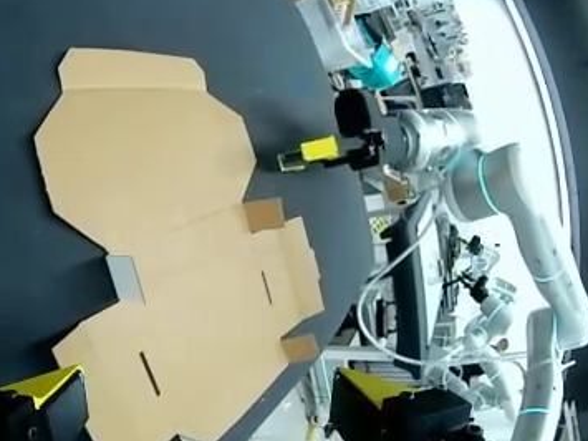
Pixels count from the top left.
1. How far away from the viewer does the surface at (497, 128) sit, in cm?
Approximately 407.3 centimeters.
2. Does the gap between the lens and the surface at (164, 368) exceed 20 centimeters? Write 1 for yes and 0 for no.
1
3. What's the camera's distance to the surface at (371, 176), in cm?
About 133.6 centimeters from the camera.
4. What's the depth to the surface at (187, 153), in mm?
The camera is 334 millimeters from the surface at (187, 153).
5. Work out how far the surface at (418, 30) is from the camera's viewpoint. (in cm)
About 417.4 centimeters.
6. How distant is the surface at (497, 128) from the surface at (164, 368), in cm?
I get 500.6 centimeters.
